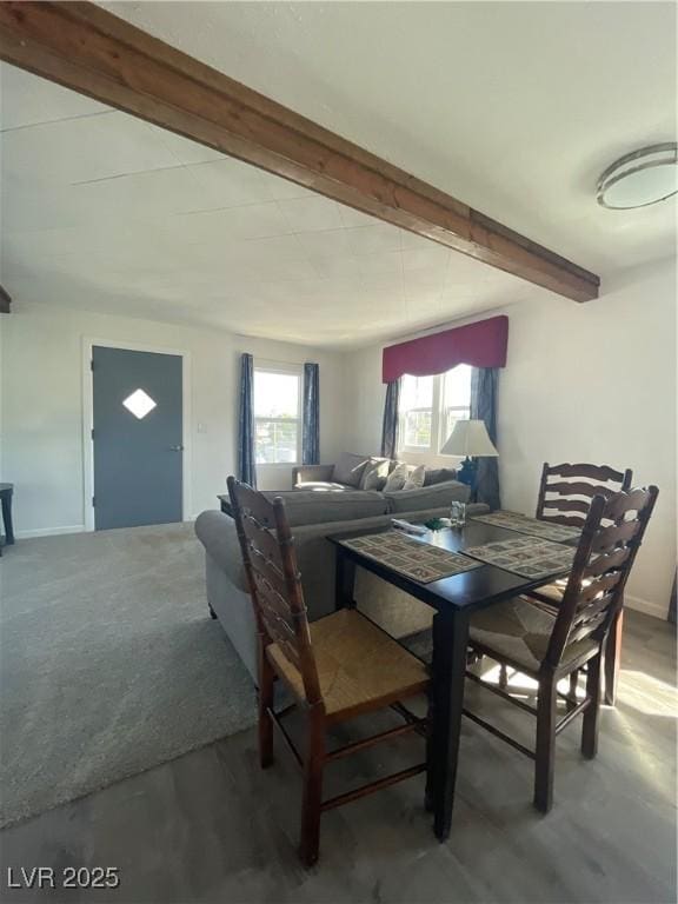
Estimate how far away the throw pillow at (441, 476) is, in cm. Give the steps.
Endpoints: (424, 478), (456, 474)
Physical span ≈ 31.0 cm
Span in the image = √((456 − 424)² + (478 − 474)²) = 32 px
Focal length ≈ 370 px
Depth = focal length × physical span / span in the image = 370 × 31.0 / 32 = 358.4 cm
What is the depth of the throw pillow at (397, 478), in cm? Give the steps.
Endpoints: (403, 463), (391, 492)
Physical span ≈ 34.3 cm
Span in the image = √((403 − 391)² + (492 − 463)²) = 31 px
Depth = focal length × physical span / span in the image = 370 × 34.3 / 31 = 409.4 cm
